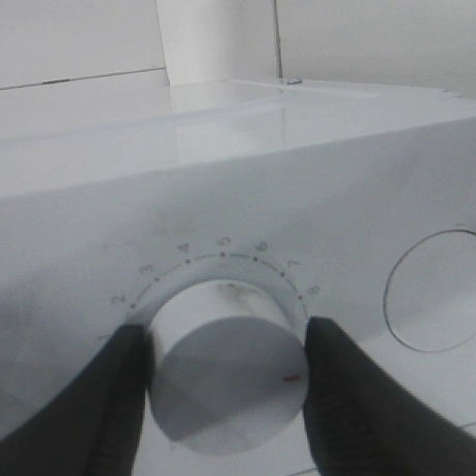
the round button seen at (443,289) lateral offset relative to the gripper (mm; use signs: + is right) ... 60
forward gripper travel left to the round button seen at (443,289) (mm) ... 19
the round button seen at (443,289) up/down from approach axis (gripper frame) (mm; count up as positive) ... 9
